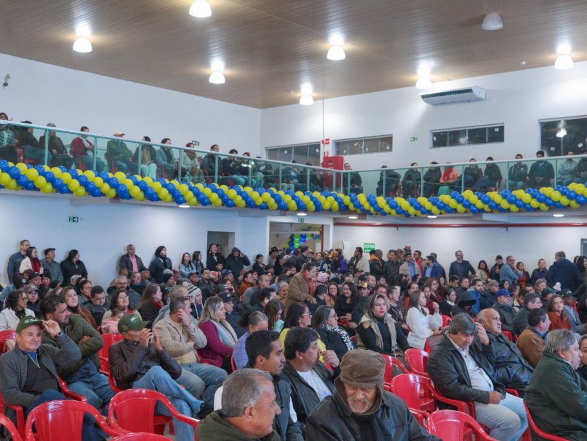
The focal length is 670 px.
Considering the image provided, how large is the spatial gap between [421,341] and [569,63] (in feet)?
35.3

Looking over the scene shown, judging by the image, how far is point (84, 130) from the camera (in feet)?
49.9

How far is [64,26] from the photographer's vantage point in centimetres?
1528

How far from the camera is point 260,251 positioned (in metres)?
19.8

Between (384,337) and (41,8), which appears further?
(41,8)

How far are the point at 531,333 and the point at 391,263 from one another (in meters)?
11.1

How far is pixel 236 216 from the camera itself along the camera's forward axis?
1954 centimetres

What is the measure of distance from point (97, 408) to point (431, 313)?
21.4 ft

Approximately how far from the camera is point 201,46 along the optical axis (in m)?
16.7

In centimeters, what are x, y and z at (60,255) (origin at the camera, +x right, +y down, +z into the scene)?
(-549, 81, 1588)

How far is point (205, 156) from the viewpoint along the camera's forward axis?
611 inches

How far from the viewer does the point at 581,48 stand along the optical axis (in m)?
16.3

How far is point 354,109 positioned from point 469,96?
4221 millimetres

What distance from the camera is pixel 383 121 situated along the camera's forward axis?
69.6ft

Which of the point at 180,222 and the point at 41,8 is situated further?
the point at 180,222

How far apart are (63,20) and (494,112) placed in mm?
11519

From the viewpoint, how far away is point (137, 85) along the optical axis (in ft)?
66.4

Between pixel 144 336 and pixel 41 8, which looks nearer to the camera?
pixel 144 336

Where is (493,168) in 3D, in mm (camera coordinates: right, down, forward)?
(4845, -1262, 16240)

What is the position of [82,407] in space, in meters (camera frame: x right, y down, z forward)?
(-1.39, 1.23, 4.44)

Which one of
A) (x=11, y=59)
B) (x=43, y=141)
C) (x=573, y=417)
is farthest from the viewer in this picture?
(x=11, y=59)

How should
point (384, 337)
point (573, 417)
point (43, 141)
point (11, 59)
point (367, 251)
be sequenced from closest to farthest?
point (573, 417) < point (384, 337) < point (43, 141) < point (11, 59) < point (367, 251)

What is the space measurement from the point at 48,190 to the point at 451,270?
35.5 feet
